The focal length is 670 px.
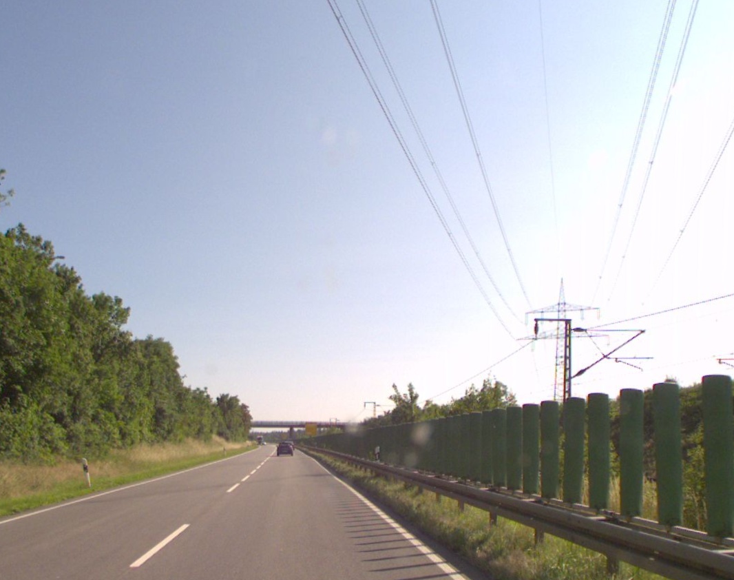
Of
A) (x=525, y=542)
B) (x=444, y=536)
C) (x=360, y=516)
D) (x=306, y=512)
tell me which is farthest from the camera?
(x=306, y=512)

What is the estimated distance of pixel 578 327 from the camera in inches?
1242

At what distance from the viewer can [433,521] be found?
36.7 feet

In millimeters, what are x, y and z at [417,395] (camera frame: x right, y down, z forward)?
(2276, 4872, 31482)

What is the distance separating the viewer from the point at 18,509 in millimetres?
13917

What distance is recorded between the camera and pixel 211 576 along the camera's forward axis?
6.91 meters

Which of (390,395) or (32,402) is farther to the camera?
(390,395)

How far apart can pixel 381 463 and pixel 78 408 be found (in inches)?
708

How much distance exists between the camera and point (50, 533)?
1021 cm

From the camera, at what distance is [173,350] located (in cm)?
6294

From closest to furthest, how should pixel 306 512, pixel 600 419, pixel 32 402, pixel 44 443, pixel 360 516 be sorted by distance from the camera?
pixel 600 419, pixel 360 516, pixel 306 512, pixel 32 402, pixel 44 443

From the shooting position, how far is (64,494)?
17.8 m

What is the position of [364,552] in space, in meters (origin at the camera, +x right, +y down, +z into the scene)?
(-0.03, 3.39, 8.38)

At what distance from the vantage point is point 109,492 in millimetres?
19088

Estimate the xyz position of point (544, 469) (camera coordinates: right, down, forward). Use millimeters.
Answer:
(2178, 2204, 8364)

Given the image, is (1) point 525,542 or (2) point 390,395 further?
(2) point 390,395

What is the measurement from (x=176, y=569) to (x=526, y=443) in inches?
192

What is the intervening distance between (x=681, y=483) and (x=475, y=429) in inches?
236

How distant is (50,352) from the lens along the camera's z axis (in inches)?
915

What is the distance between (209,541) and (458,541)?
3678mm

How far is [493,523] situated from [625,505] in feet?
13.5

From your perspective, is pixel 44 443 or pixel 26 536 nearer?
pixel 26 536

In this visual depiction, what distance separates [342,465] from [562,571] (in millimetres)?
29534
